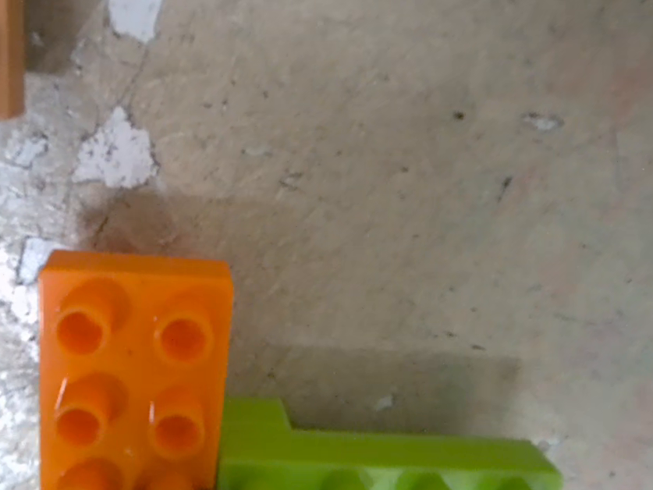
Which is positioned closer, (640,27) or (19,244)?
(19,244)

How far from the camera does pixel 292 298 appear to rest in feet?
0.360

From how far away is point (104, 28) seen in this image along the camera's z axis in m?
0.083

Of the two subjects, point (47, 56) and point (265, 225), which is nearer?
point (47, 56)

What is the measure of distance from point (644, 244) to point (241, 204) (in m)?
0.081

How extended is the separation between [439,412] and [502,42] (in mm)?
71

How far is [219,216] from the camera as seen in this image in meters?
0.100

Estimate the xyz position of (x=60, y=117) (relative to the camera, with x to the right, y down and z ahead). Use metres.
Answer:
(-0.047, -0.021, 0.085)

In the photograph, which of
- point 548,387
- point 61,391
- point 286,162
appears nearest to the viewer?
point 61,391

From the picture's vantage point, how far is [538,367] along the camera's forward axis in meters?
0.132

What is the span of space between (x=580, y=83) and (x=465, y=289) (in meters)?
0.040

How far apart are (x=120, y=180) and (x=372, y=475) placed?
0.223 feet

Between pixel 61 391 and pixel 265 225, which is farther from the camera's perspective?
pixel 265 225

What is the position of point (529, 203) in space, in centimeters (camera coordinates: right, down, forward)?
(3.6, -0.8, 11.8)

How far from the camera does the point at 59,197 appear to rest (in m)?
0.089

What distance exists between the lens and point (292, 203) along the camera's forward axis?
0.339 ft

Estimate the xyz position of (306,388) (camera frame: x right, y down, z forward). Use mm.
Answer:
(-5, 28, 117)

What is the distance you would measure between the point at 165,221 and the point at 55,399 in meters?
0.036

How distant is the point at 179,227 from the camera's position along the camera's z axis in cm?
9.8

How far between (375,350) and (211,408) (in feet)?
0.138

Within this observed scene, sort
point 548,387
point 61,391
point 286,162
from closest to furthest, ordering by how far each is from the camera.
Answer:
point 61,391
point 286,162
point 548,387

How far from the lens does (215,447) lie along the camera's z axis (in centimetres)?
9.1

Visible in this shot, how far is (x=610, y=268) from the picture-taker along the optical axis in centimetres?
12.8
